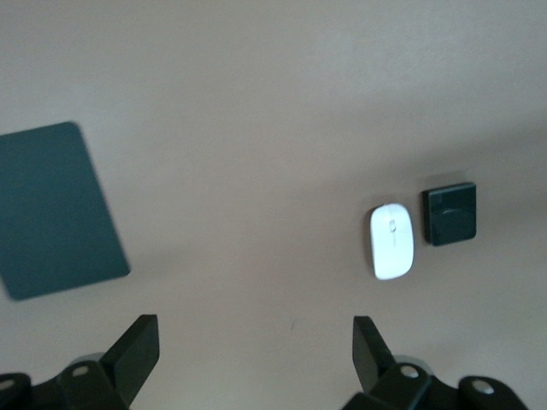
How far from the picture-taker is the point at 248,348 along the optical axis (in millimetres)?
503

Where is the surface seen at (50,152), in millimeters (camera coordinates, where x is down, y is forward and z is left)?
(-68, 398, 273)

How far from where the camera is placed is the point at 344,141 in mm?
439

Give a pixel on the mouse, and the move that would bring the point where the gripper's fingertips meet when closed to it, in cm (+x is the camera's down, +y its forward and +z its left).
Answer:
[392, 240], offset (-1.8, 29.4, -17.2)

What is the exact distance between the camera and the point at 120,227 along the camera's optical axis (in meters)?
0.432

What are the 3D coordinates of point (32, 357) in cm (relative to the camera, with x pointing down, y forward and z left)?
(21.0, 46.5, 34.5)

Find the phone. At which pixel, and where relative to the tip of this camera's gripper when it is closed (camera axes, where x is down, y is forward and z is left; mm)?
(450,213), offset (-56, 304, -258)

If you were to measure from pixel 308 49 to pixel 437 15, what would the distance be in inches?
6.64

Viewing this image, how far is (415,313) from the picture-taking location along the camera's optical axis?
1.718 ft

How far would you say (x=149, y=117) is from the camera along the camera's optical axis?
40.2 cm

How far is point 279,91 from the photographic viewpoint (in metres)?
0.413

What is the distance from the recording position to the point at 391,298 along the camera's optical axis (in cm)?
51.1

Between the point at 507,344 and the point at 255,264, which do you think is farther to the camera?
the point at 507,344

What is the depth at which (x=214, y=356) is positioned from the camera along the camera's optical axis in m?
0.500

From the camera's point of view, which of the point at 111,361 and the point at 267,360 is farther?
the point at 267,360

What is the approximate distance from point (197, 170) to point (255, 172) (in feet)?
0.245

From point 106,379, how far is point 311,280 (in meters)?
0.404

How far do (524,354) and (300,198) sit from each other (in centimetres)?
49.4

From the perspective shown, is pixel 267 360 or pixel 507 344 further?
pixel 507 344
